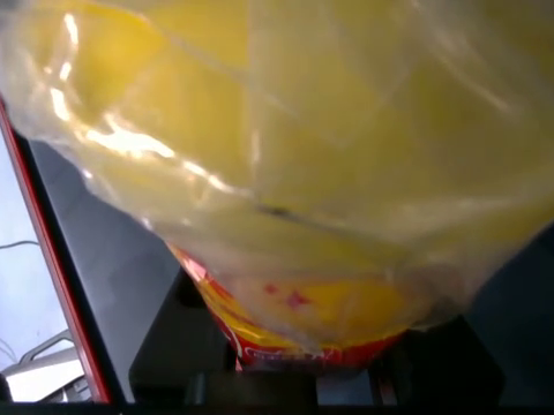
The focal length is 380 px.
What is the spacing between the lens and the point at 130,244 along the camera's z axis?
0.878 ft

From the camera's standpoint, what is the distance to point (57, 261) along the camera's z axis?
0.857 feet

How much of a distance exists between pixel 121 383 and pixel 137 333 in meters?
0.03

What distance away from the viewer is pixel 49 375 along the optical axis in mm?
877

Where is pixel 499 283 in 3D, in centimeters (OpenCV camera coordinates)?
(15.8, 5.4, 27.3)

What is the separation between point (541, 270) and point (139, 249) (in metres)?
0.29

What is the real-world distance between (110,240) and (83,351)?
7.7 cm

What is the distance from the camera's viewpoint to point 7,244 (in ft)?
4.06

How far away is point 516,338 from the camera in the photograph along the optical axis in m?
0.26

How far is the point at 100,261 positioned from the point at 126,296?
3.4 cm

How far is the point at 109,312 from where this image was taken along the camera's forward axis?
0.812 ft

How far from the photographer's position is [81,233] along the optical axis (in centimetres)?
27.3

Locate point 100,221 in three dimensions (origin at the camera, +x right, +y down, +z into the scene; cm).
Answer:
(-13.2, 1.1, 27.6)

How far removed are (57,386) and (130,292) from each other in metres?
0.84

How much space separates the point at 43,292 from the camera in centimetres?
118.1

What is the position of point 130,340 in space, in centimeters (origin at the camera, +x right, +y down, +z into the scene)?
(-9.5, 8.7, 24.1)

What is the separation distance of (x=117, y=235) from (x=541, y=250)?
30.8 centimetres

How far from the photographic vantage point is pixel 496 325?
0.857 ft
